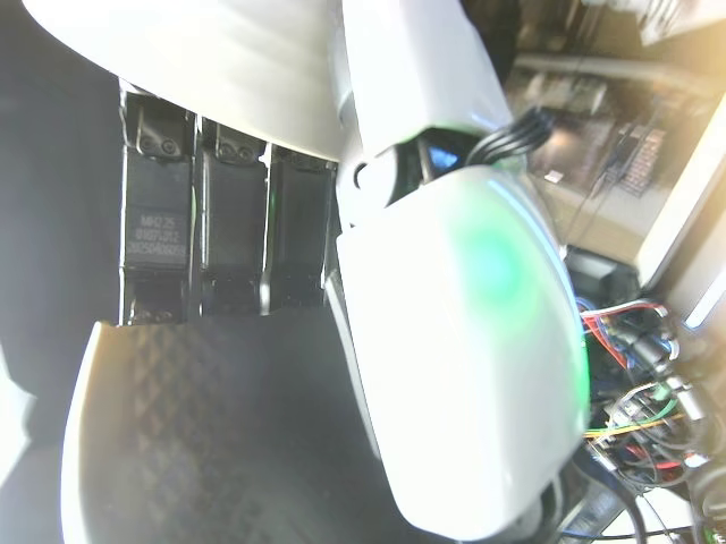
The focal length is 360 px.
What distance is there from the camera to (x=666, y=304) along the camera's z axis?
0.391 m

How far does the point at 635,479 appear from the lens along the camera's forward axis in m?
0.377

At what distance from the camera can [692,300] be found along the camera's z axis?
363mm

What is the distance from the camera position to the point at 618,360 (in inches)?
12.99

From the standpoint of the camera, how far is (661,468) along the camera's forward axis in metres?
0.347

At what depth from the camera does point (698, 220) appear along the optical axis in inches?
14.01
